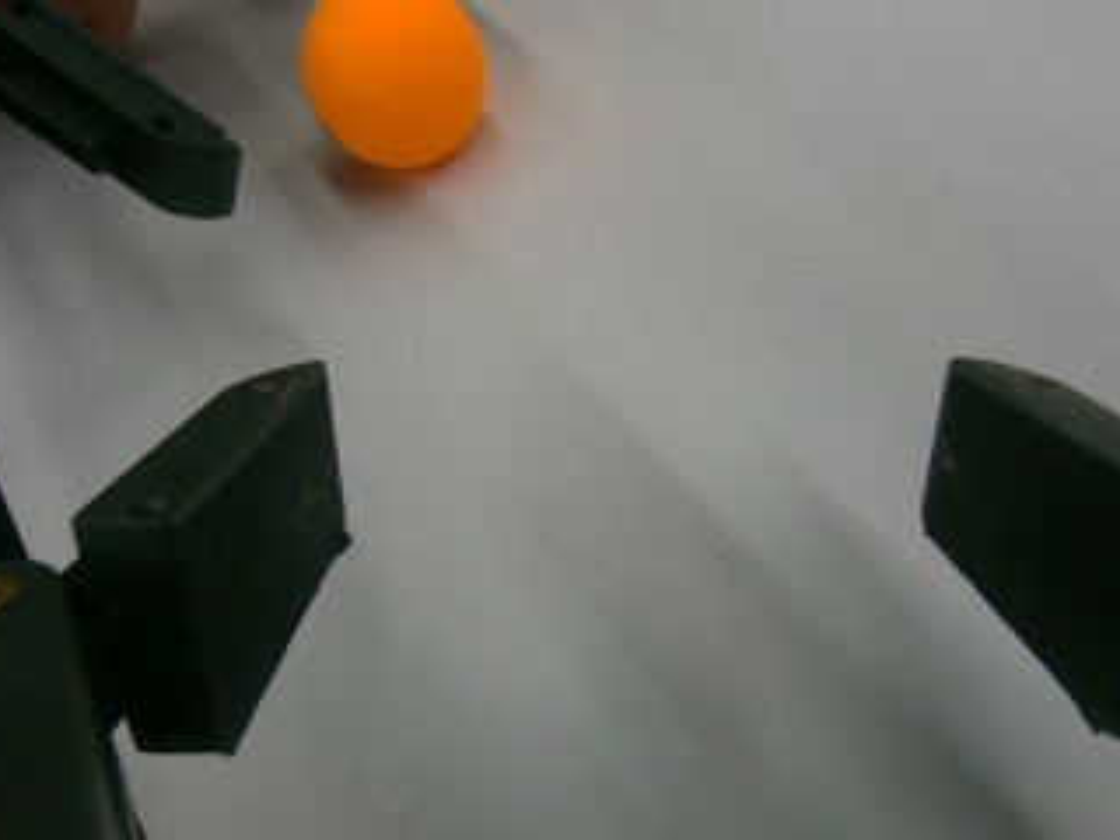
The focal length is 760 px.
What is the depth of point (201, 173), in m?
0.138
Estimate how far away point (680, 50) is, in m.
0.182
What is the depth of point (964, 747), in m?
0.108
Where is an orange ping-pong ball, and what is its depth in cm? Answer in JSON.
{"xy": [393, 50], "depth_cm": 15.2}
